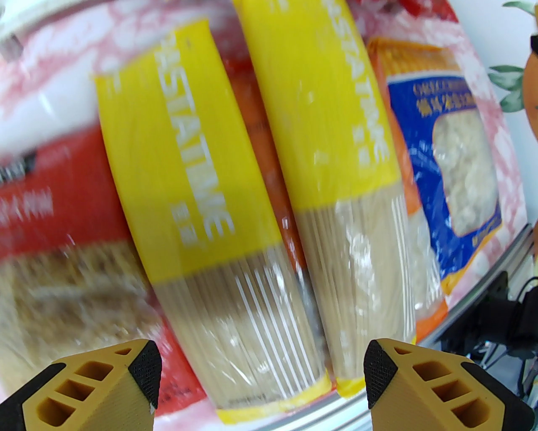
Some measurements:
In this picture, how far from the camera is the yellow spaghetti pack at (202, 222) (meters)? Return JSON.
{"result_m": 0.151}
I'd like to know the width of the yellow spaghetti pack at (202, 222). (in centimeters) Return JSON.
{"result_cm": 8.0}
